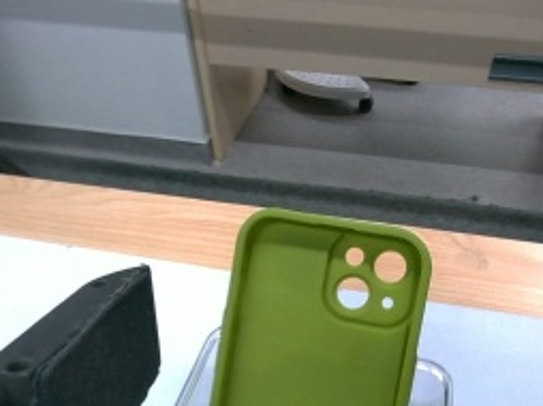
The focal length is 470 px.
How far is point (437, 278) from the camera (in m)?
0.338
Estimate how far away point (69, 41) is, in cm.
134.8
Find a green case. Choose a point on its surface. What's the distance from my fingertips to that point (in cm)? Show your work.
Where the fingertips would meet: at (356, 283), depth ≈ 11.2 cm
Green case: at (315, 357), depth ≈ 19.0 cm
Forward = object depth − fingertip depth = 19.0 − 11.2 = 7.8 cm
Right of the fingertips ≈ -1.0 cm
Down from the fingertips ≈ 3.5 cm
Distance = √(forward² + right² + down²) = √(7.8² + (-1.0)² + 3.5²) = 8.6 cm
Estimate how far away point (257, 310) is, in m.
0.193
